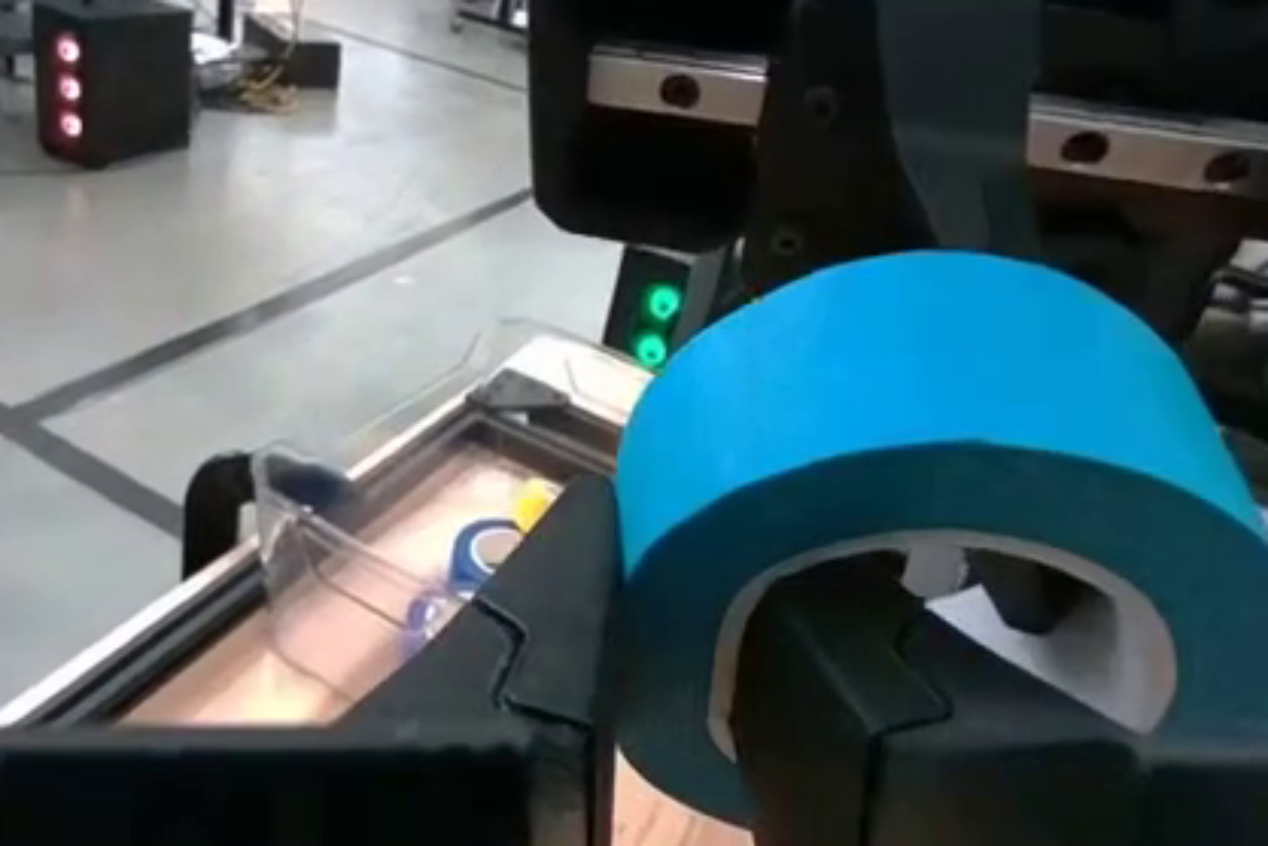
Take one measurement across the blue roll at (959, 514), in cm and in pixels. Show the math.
True span ~ 4.6 cm
Edge pixels: (625, 572), (1233, 468)
Span in pixels = sqrt((1233 - 625)**2 + (572 - 468)**2) = 617 px
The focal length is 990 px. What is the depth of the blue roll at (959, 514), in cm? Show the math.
Distance from the camera = focal length * true span / span in pixels = 990 * 4.6 / 617 = 7.4 cm
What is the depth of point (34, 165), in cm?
318.6
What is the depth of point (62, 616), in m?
1.580
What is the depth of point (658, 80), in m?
0.145
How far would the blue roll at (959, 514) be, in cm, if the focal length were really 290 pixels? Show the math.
Distance from the camera = focal length * true span / span in pixels = 290 * 4.6 / 617 = 2.2 cm
